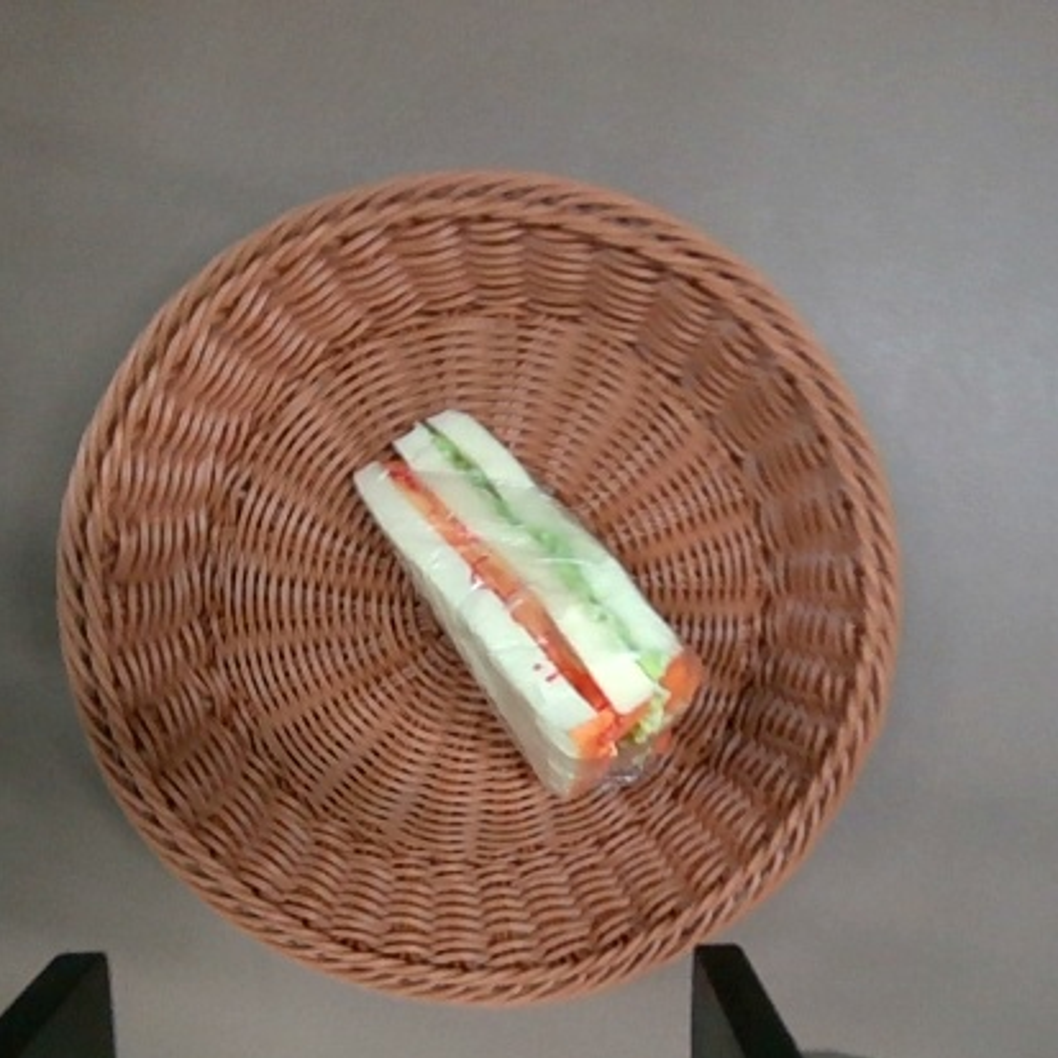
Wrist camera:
Operator: What's the actual width across the basket (inches)?
Robot: That'd be about 11.4 inches.
Operator: Guess how far the sandwich is from the lens. [inches]
Robot: About 11.6 inches.
Operator: Give the depth of the basket relative to the camera. [inches]
Robot: Its depth is about 15.2 inches.
